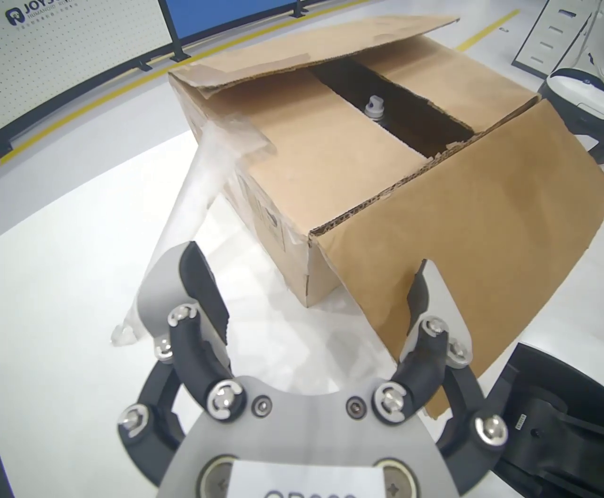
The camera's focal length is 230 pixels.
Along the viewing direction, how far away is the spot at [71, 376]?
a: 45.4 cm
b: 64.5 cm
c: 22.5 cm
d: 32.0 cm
c

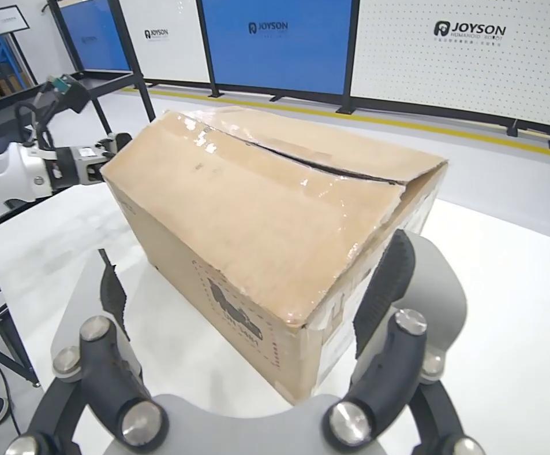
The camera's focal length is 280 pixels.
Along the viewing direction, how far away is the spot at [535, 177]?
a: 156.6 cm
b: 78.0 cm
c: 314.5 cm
a

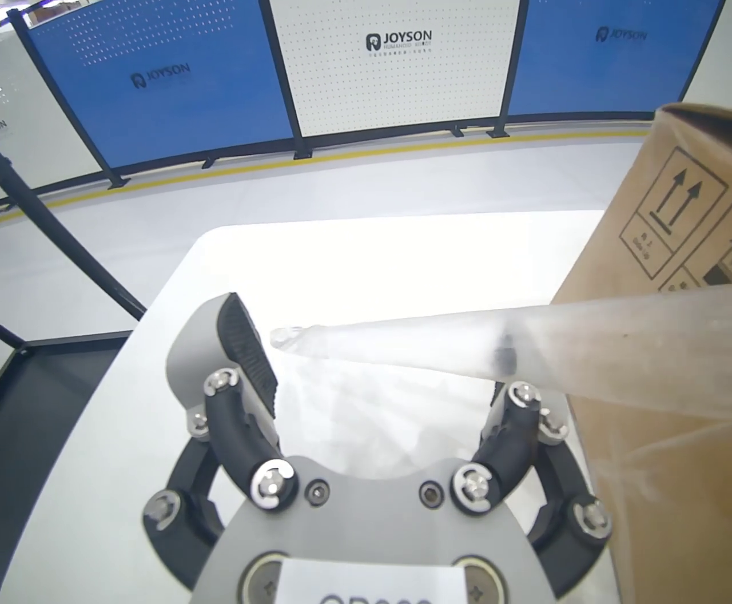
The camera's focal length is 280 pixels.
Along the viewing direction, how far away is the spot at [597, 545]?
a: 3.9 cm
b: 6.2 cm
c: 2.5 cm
b

